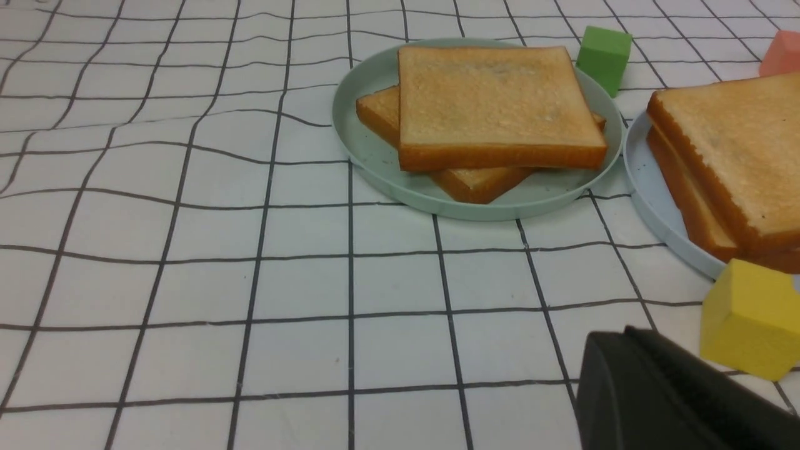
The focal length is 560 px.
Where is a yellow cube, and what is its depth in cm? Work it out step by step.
Position in the image: (750, 319)
Edge pixels: (739, 370), (771, 269)
Apparent span = √((771 - 739)² + (370 - 269)²) = 106 px
True span ≈ 4.7 cm
Depth = focal length × true span / apparent span = 560 × 4.7 / 106 = 24.8 cm
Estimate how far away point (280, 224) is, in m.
0.310
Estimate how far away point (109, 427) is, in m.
0.228
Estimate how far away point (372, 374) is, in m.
0.250
